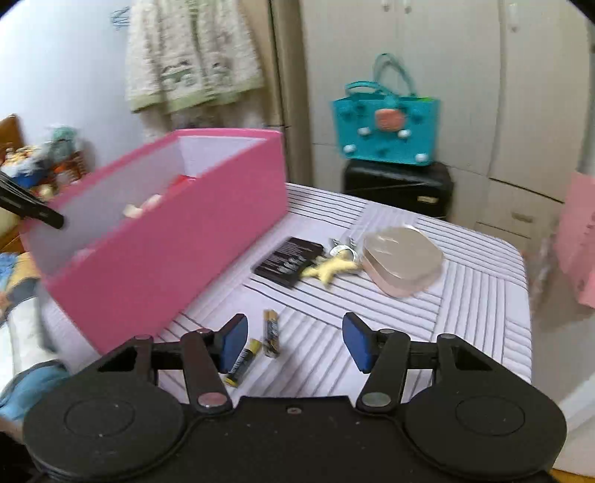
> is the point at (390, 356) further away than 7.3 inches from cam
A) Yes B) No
B
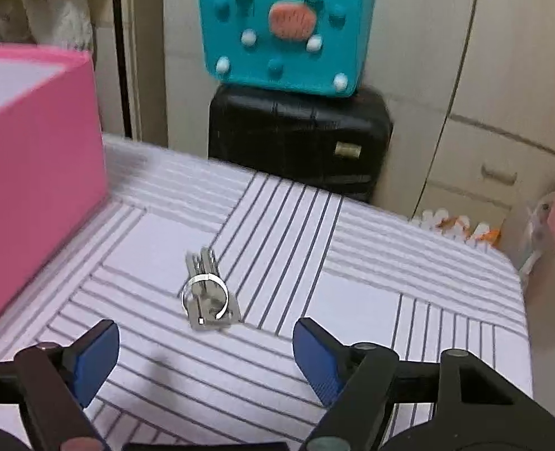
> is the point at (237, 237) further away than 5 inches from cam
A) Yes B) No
A
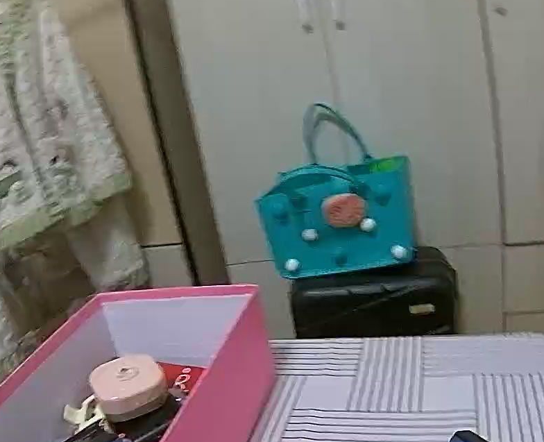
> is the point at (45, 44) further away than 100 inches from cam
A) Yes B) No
B
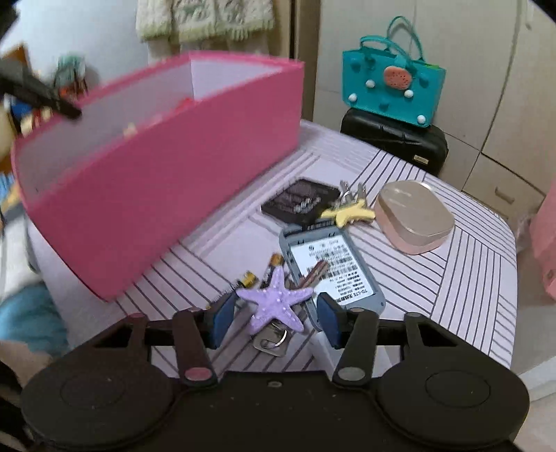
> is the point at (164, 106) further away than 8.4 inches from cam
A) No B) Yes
B
